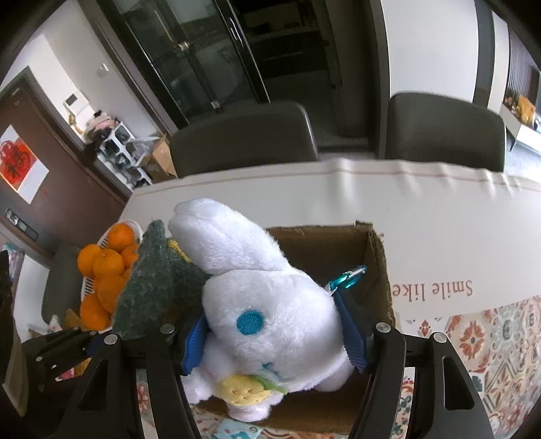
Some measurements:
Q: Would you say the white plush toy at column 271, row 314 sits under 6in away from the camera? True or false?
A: True.
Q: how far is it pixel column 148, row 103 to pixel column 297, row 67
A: Roughly 81.3in in a straight line.
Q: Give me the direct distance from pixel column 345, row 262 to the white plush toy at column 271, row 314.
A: I get 5.7in.
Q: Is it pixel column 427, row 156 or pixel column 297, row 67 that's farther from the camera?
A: Pixel column 297, row 67.
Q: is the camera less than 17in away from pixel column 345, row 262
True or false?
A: True.
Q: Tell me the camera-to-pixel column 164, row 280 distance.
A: About 5.2in.
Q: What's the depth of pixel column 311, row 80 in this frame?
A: The camera is 85.8in from pixel column 311, row 80.
